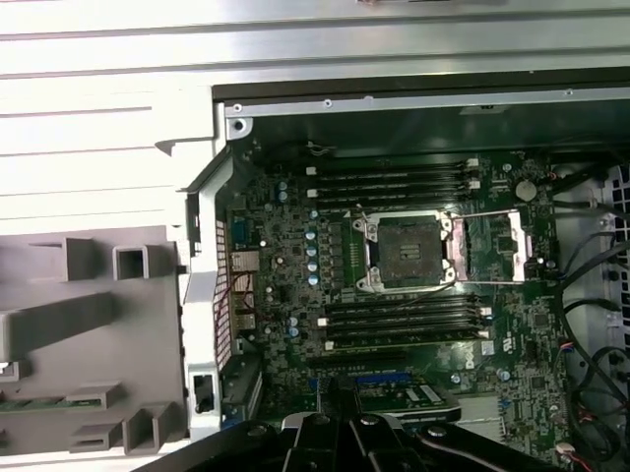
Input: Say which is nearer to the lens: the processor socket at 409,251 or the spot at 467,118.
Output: the spot at 467,118
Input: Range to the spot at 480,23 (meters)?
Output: 0.384 meters
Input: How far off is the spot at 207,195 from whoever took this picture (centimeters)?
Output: 22.5 centimeters
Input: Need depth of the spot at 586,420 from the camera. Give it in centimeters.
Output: 35.5 centimeters
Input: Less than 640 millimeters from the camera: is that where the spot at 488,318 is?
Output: yes
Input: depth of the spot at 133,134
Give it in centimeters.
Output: 37.7 centimeters
